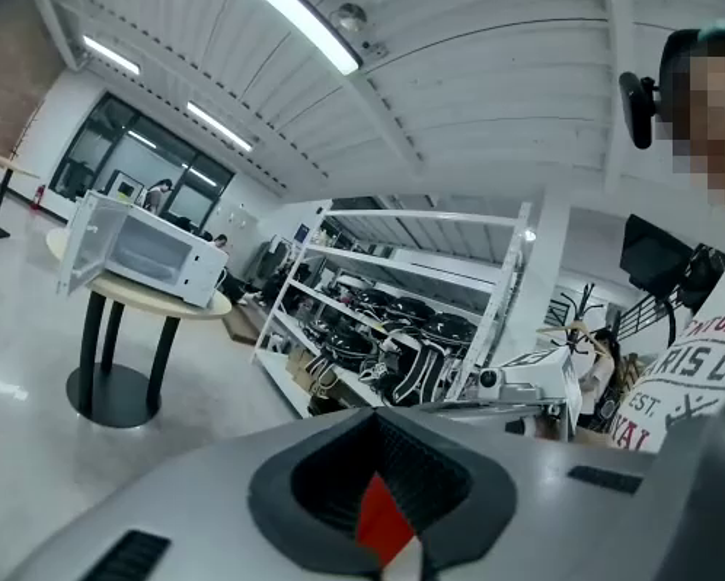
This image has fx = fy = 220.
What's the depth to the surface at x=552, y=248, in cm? 138.1cm or so.
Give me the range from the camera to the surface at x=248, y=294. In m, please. Estimated at 4.274m.
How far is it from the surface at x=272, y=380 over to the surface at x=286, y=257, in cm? I'd say 371.1cm.
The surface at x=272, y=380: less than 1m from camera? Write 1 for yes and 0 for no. 0
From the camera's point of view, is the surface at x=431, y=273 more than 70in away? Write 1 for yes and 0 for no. 0
